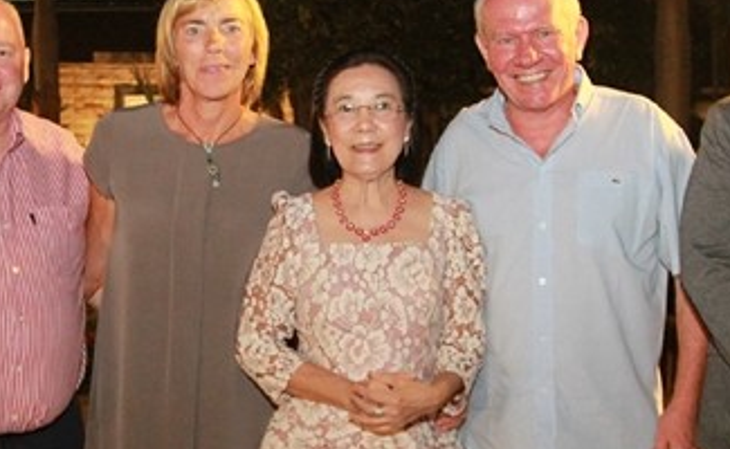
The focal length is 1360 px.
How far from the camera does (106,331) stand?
12.7 feet

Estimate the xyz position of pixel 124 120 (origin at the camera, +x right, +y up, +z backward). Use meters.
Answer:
(-0.70, 0.30, -3.94)

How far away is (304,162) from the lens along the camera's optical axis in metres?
3.92

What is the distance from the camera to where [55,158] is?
12.8 ft

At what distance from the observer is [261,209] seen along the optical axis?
3.85m

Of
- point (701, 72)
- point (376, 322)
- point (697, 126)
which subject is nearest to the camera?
point (376, 322)

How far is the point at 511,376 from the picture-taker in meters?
3.78

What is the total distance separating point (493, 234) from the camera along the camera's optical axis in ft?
12.4

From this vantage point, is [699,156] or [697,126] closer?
[699,156]

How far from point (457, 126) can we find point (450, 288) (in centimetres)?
58

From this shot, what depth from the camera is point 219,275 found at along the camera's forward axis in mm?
3828

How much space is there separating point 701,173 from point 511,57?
0.60 meters

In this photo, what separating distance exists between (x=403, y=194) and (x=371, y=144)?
18cm

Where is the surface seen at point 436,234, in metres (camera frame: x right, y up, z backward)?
(0.19, -0.03, -3.64)

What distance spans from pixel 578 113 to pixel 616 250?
395mm

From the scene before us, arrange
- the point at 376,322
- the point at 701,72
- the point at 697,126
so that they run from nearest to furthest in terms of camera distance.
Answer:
the point at 376,322, the point at 697,126, the point at 701,72

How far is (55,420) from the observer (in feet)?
12.5

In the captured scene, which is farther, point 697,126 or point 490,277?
point 697,126

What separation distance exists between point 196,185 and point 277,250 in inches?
14.1

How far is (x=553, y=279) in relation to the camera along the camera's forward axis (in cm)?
374

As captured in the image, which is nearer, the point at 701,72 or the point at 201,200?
the point at 201,200

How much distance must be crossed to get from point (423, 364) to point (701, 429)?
0.79 meters

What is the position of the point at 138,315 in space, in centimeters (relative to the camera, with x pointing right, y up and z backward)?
(-65, -26, -382)
